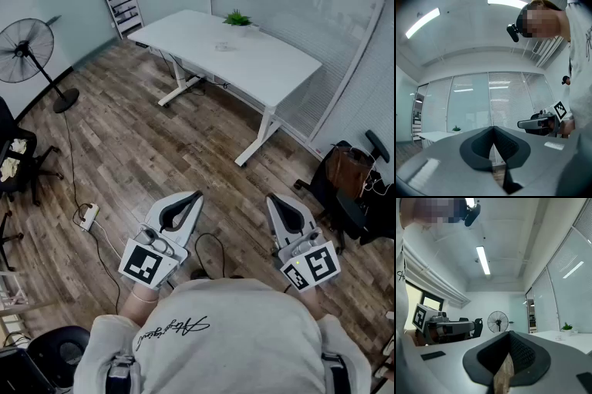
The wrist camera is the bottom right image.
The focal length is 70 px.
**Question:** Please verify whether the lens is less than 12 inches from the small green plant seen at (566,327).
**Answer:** No.

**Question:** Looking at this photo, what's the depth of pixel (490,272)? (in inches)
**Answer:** 142.0 inches.

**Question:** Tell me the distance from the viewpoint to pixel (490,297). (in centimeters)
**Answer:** 349.2 centimeters.

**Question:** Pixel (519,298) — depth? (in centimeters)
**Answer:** 326.5 centimeters.

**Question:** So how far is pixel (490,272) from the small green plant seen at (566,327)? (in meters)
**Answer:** 3.565 meters.

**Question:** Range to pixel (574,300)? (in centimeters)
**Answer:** 67.8 centimeters.

